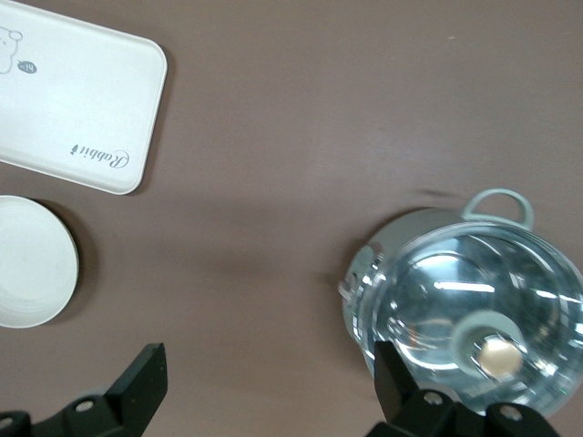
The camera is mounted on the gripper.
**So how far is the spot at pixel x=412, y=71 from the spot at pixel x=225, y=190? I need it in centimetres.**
Roughly 30.3 centimeters

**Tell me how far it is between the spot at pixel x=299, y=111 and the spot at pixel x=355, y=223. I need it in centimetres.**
Roughly 17.4 centimeters

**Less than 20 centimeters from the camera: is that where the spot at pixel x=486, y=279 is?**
No

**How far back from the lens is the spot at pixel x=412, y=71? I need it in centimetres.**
Roughly 46.9 centimeters

